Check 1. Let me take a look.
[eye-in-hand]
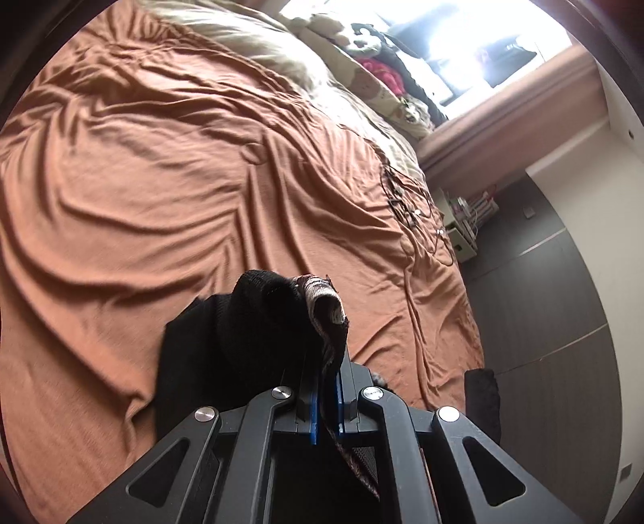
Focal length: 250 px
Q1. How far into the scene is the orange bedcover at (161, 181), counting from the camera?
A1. 248 mm.

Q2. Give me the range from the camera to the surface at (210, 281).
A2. 250 mm.

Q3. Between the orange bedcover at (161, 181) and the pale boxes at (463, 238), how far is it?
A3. 1570 mm.

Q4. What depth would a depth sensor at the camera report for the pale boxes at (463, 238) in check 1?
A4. 1368 mm.

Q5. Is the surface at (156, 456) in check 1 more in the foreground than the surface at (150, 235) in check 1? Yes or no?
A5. Yes.

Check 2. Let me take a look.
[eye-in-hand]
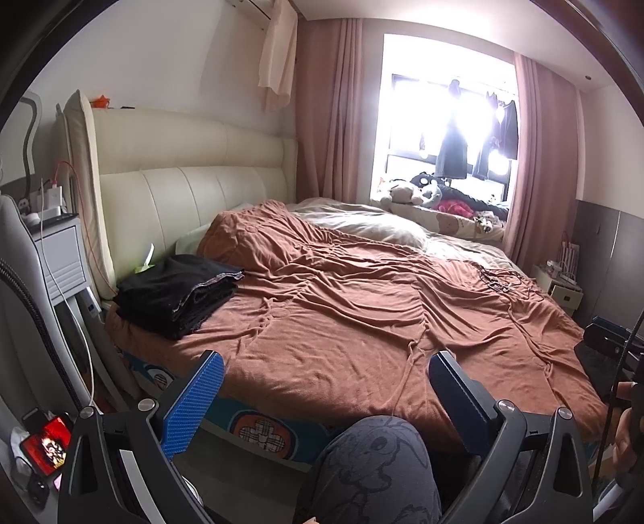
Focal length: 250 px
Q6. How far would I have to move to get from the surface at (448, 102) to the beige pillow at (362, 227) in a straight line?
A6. 1664 mm.

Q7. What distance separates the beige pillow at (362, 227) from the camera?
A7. 1310 mm.

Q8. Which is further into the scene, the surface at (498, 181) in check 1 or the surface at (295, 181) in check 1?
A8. The surface at (498, 181) in check 1.

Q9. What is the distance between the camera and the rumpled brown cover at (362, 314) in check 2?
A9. 660 mm.

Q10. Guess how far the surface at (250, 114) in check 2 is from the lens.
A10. 1244 mm.

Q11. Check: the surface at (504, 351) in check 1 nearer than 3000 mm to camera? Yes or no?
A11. Yes.

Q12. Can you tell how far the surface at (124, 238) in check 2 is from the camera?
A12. 611 mm.

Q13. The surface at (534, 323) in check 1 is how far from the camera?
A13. 1064 mm.

